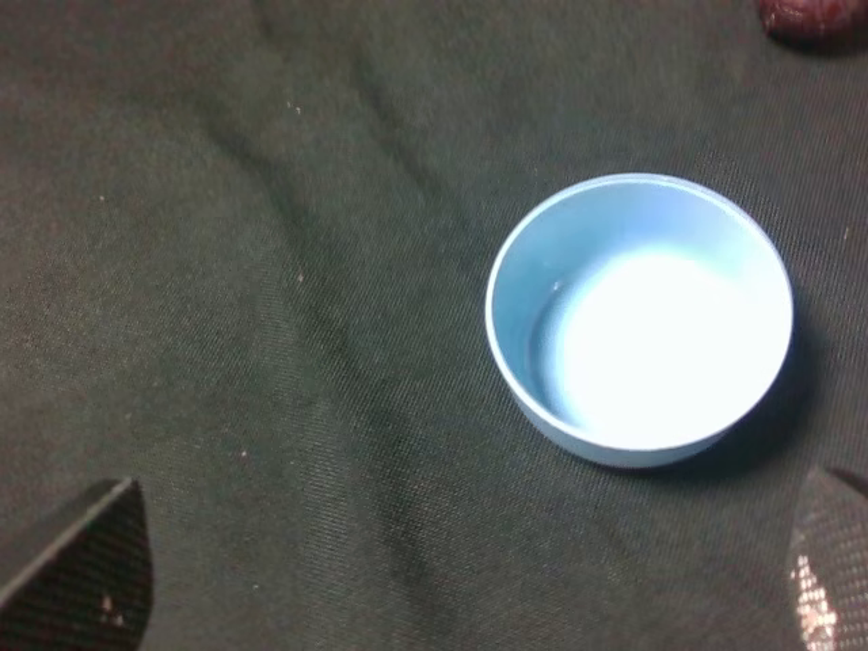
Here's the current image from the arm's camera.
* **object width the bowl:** 114 mm.
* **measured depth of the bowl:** 367 mm.
